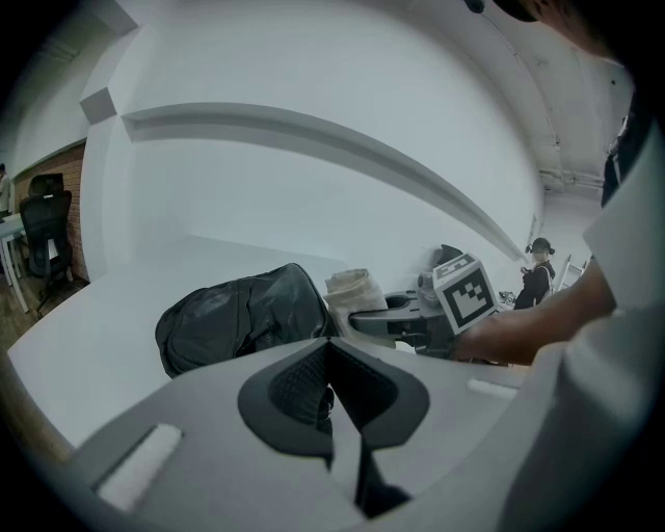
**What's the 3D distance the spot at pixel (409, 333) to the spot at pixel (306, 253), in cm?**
Approx. 83.5 centimeters

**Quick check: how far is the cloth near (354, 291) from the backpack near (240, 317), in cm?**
Approx. 20.3 centimeters

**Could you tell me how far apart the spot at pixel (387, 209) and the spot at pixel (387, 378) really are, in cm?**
Approx. 105.7 centimeters

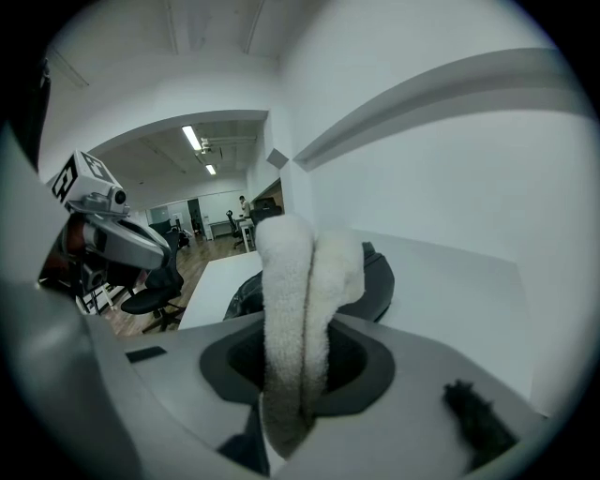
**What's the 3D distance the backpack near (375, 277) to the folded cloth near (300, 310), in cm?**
Approx. 15.7 centimeters

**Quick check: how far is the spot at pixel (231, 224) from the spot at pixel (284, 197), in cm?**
Approx. 275.5 centimeters

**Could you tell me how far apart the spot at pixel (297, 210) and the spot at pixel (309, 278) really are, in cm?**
Approx. 150.2 centimeters

